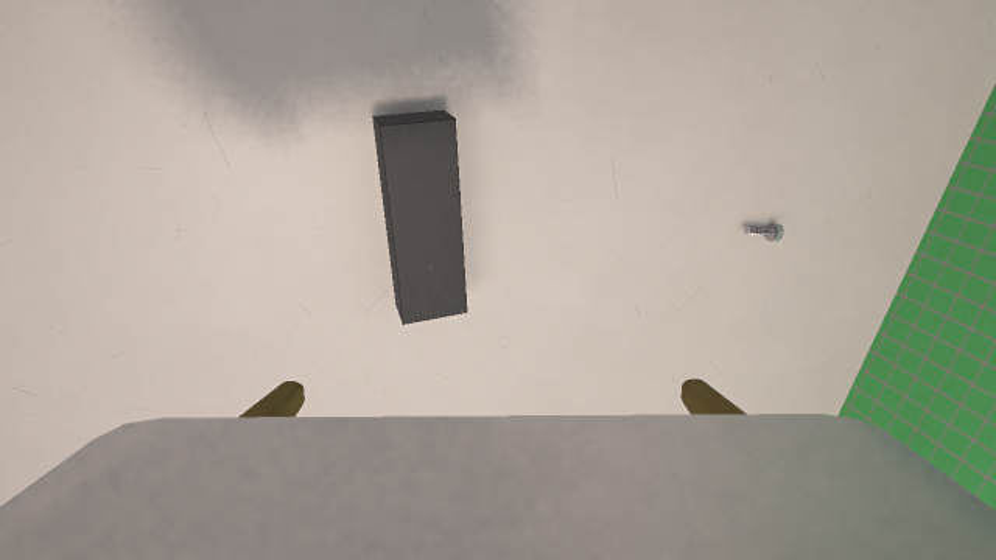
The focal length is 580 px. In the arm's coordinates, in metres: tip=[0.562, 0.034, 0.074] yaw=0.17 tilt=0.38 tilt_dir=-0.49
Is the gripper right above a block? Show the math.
Block: pixel (422, 212)
Going straight down, the gripper lands at: (399, 214)
Error right in the image ≈ 0.010 m
Error up in the image ≈ -0.001 m
Image right, in the arm's axes = (cos(yaw), sin(yaw)) = (cos(0.17), sin(0.17)) = (0.986, 0.169)
Image up, in the arm's axes = (-sin(yaw), cos(yaw)) = (-0.169, 0.986)
Move = error right × image right + error up × image up = 0.010 × (0.986, 0.169) + (-0.001) × (-0.169, 0.986) = (0.010, 0.001) m
Goal = tip + move = (0.562, 0.034) + (0.010, 0.001) = (0.572, 0.035) m
Distance to move = √(0.010² + 0.001²) = 0.010 m
Lined up (within 0.02 m)? 0.010 < 0.02, so yes
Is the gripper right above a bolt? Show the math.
Bolt: pixel (768, 231)
Going straight down, the gripper lands at: (399, 214)
Error right in the image ≈ 0.233 m
Error up in the image ≈ -0.042 m
Image right, in the arm's axes = (cos(yaw), sin(yaw)) = (cos(0.17), sin(0.17)) = (0.986, 0.169)
Image up, in the arm's axes = (-sin(yaw), cos(yaw)) = (-0.169, 0.986)
Move = error right × image right + error up × image up = 0.233 × (0.986, 0.169) + (-0.042) × (-0.169, 0.986) = (0.237, -0.002) m
Goal = tip + move = (0.562, 0.034) + (0.237, -0.002) = (0.799, 0.032) m
Distance to move = √(0.237² + (-0.002)²) = 0.237 m
Lined up (within 0.02 m)? 0.237 ≥ 0.02, so no
